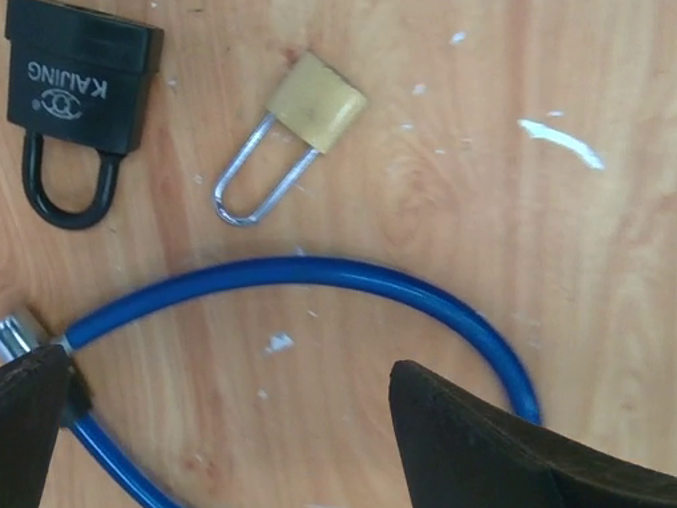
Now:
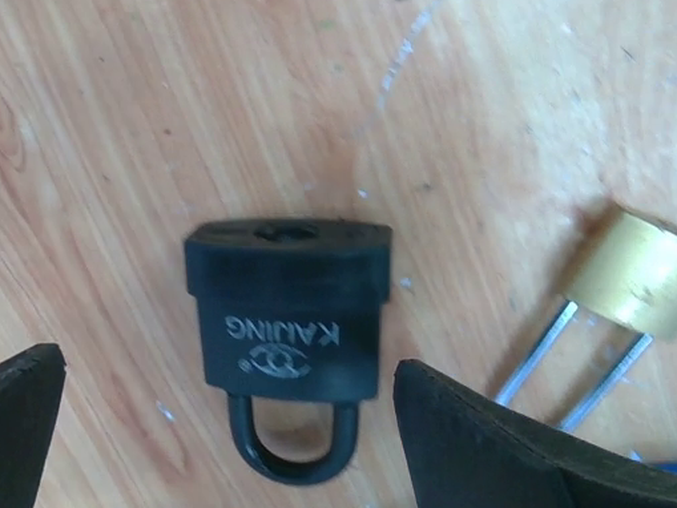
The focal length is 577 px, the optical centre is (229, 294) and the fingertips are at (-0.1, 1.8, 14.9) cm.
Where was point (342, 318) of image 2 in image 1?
[110, 77]
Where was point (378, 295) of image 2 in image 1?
[139, 65]
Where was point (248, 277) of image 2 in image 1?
[49, 26]
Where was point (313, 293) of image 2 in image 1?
[93, 49]
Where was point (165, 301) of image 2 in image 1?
out of view
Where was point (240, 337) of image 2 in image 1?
[36, 79]
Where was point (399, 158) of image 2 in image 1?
out of view
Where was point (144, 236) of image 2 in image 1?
out of view
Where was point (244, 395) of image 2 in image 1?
[35, 136]
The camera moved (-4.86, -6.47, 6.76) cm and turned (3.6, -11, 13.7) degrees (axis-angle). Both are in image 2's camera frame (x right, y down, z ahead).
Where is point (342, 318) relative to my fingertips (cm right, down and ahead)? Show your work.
In image 1: (110, 77)
Lens distortion: small
Without the rotation = (110, 77) rotated by (-3.6, 11, -13.7) degrees = (181, 142)
Shift in y = 142 − 318 = -176 px
Pixels from centre = 142 − 294 = -152 px
Depth = (focal length × move down − pixels from centre × move ahead) ÷ shift = (577 × (-6.47) − (-152) × 6.76) ÷ (-176) = (-3733.19 − (-1027.52)) ÷ (-176) = -2705.67 ÷ (-176) = 15.4 cm
Right of the camera = (x − centre x) × depth ÷ focal length = (342 − 229) × 15.4 ÷ 577 = 3.0 cm
Down from the camera = (y − centre y) × depth ÷ focal length = (318 − 294) × 15.4 ÷ 577 = 0.6 cm
From the fingertips = (right, down, depth) − fingertips = (3.0, 0.6, 15.4) − (-0.1, 1.8, 14.9) = (3.1, -1.2, 0.5) cm
Between the fingers? maybe
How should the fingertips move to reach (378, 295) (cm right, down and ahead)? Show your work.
In image 1: (139, 65)
Lens distortion: small
Without the rotation = (139, 65) rotated by (-3.6, 11, -13.7) degrees = (205, 123)
Shift in x = 205 − 378 = -173 px
Pixels from centre = 205 − 229 = -24 px
Depth = (focal length × move right − pixels from centre × move ahead) ÷ shift = (577 × (-4.86) − (-24) × 6.76) ÷ (-173) = (-2804.22 − (-162.24)) ÷ (-173) = -2641.98 ÷ (-173) = 15.3 cm
Right of the camera = (x − centre x) × depth ÷ focal length = (378 − 229) × 15.3 ÷ 577 = 4.0 cm
Down from the camera = (y − centre y) × depth ÷ focal length = (295 − 294) × 15.3 ÷ 577 = 0.0 cm
From the fingertips = (right, down, depth) − fingertips = (4.0, 0.0, 15.3) − (-0.1, 1.8, 14.9) = (4.1, -1.8, 0.4) cm
Between the fingers? no
